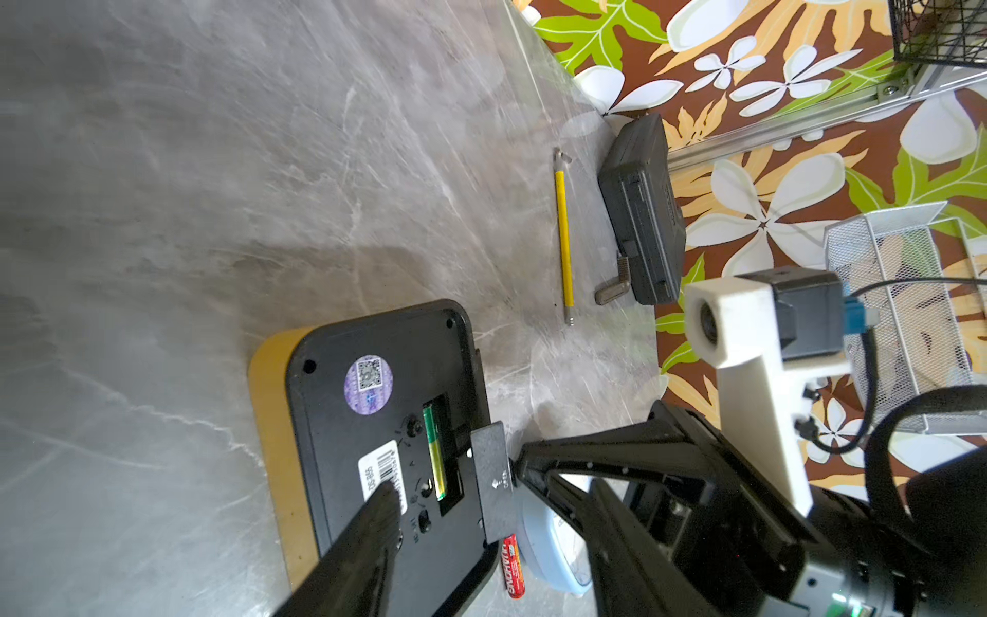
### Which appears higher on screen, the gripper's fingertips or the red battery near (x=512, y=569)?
The gripper's fingertips are higher in the shot.

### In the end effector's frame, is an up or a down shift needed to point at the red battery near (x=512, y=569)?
It's down.

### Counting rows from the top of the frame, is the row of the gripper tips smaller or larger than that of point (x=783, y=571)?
The row number is smaller for the gripper tips.

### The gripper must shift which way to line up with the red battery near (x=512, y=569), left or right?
Right for the red battery near (x=512, y=569).

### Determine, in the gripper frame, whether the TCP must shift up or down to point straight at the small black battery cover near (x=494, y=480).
You'd move down.

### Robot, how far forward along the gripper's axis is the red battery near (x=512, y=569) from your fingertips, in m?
Still 0.084 meters.

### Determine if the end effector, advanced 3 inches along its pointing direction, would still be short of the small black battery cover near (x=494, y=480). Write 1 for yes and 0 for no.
0

